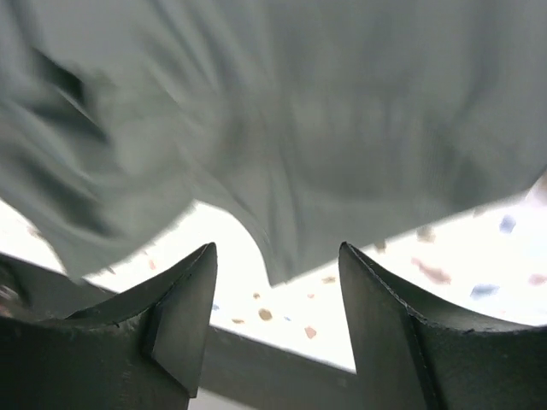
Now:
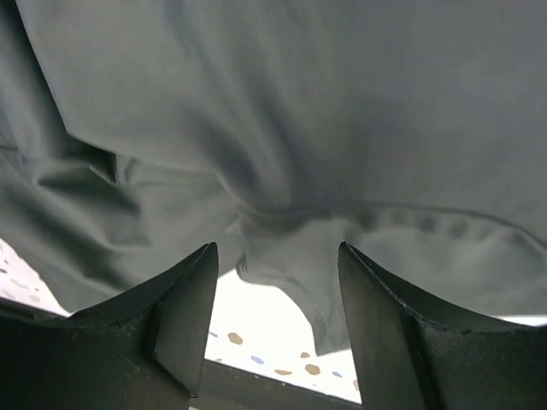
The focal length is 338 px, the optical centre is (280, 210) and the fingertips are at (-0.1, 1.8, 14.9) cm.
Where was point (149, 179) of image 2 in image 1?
[112, 98]
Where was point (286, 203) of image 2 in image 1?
[224, 105]
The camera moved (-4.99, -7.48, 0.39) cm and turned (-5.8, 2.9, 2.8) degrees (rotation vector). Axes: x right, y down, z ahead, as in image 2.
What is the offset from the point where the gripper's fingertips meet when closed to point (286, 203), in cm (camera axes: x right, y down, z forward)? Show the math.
Match in image 1: (224, 105)
Lens distortion: small
Corrected for the turn = (224, 105) rotated by (5.8, -2.9, -2.8) degrees = (198, 68)
Disparity in y = 68 - 203 = -135 px
Pixels from centre = 68 - 210 = -142 px
Depth = (focal length * move down - pixels from centre * move ahead) / disparity = (338 * (-7.48) - (-142) * 0.39) / (-135) = (-2528.24 - (-55.38)) / (-135) = -2472.86 / (-135) = 18.3 cm
Right of the camera = (x - centre x) * depth / focal length = (286 - 280) * 18.3 / 338 = 0.3 cm
Down from the camera = (y - centre y) * depth / focal length = (203 - 210) * 18.3 / 338 = -0.4 cm
From the fingertips = (right, down, depth) - fingertips = (0.3, -0.4, 18.3) - (-0.1, 1.8, 14.9) = (0.4, -2.2, 3.4) cm
Between the fingers? no
